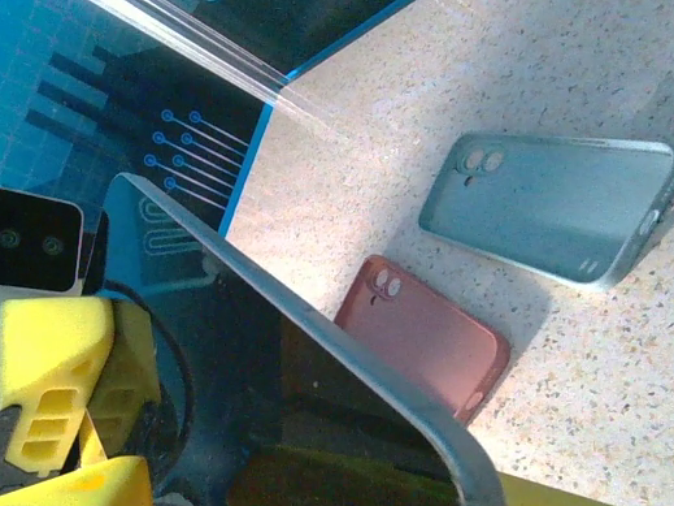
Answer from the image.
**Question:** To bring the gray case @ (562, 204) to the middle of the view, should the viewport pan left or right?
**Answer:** right

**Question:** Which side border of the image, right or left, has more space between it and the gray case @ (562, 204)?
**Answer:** left

